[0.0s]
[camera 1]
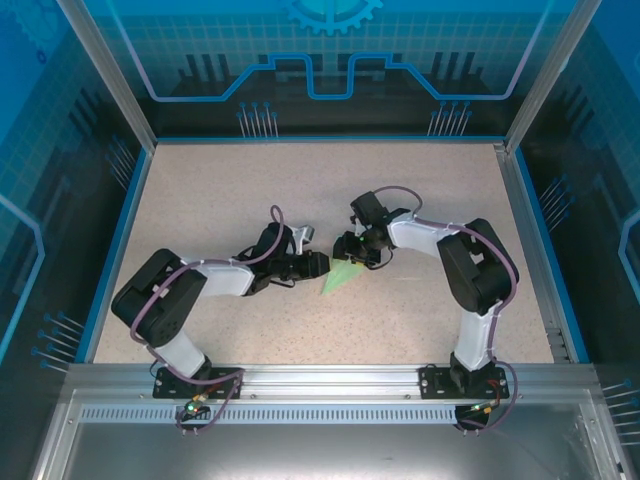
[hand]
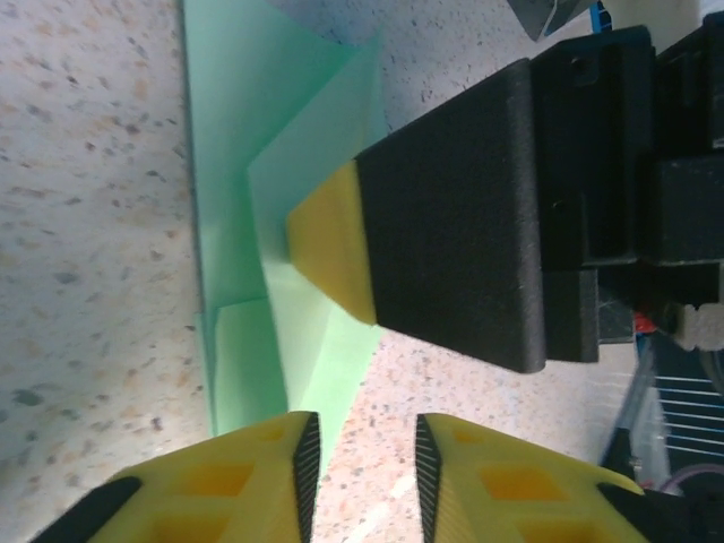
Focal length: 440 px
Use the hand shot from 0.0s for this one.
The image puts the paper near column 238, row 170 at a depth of 0.14 m.
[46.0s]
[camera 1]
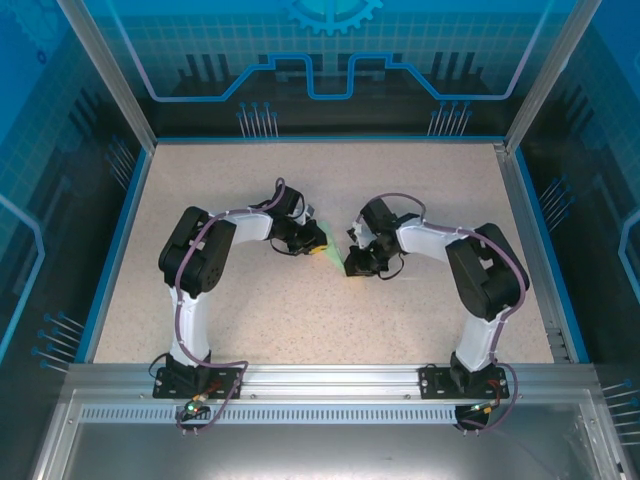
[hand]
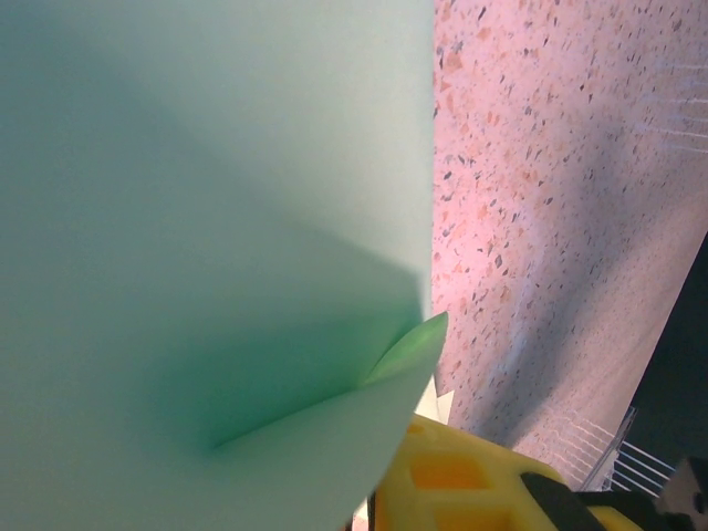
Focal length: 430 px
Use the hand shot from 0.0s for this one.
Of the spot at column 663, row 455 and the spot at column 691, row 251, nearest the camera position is the spot at column 691, row 251.
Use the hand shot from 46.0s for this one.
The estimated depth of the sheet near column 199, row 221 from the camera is 0.06 m.
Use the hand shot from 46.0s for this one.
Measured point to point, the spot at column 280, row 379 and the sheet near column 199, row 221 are 0.03 m apart.
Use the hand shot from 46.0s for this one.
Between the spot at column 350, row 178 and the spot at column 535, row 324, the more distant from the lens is the spot at column 535, row 324.
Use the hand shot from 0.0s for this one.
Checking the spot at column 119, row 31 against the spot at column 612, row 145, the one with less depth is the spot at column 612, row 145.
